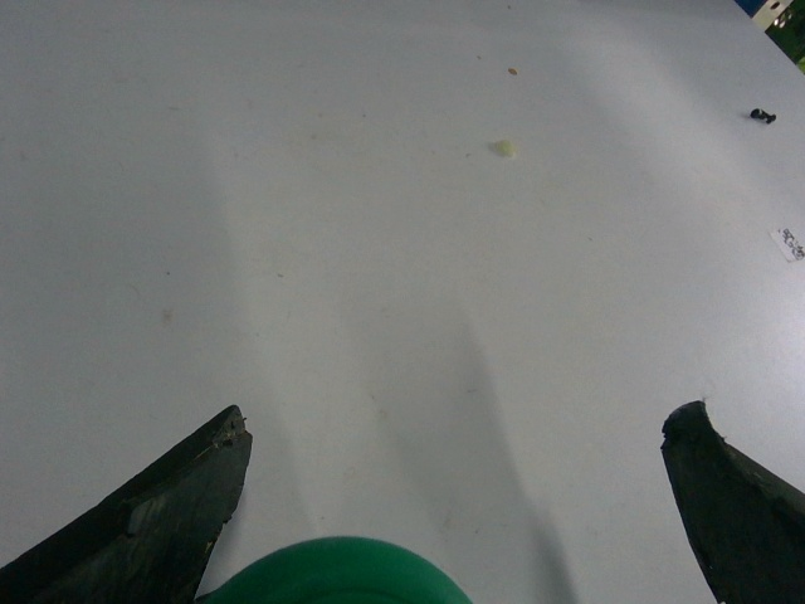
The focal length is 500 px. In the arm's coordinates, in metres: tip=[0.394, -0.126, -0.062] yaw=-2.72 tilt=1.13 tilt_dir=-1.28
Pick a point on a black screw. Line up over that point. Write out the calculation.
Black screw: pixel (762, 115)
Spot straight below the gripper: (403, 472)
Gap right in the image ~ 0.217 m
Gap up in the image ~ 0.230 m
Image right, in the arm's axes = (cos(yaw), sin(yaw)) = (cos(-2.72), sin(-2.72)) = (-0.912, -0.409)
Image up, in the arm's axes = (-sin(yaw), cos(yaw)) = (0.409, -0.912)
Move = gap right * image right + gap up * image up = 0.217 * (-0.912, -0.409) + 0.230 * (0.409, -0.912) = (-0.104, -0.299) m
New position = tip + move = (0.394, -0.126) + (-0.104, -0.299) = (0.290, -0.425) m
Distance to move = sqrt((-0.104)**2 + (-0.299)**2) = 0.317 m
Lined up to begin with (within 0.02 m)? 0.317 >= 0.02, so no
